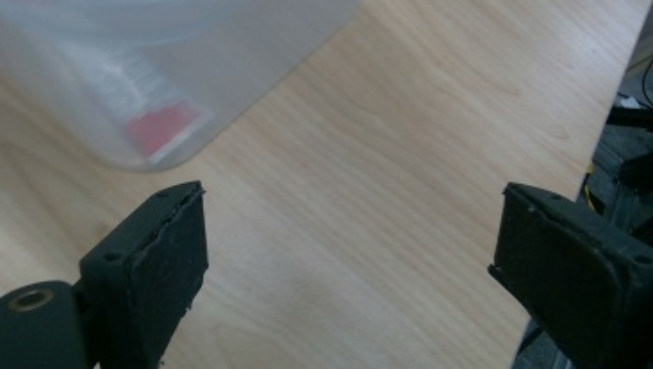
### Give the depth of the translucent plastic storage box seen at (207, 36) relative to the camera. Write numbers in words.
Nineteen centimetres

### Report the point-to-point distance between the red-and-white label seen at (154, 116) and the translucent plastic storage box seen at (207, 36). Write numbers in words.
Six centimetres

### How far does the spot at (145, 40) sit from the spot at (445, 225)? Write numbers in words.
Seventeen centimetres

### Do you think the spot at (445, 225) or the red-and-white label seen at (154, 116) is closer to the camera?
The red-and-white label seen at (154, 116)

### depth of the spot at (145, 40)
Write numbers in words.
Eighteen centimetres

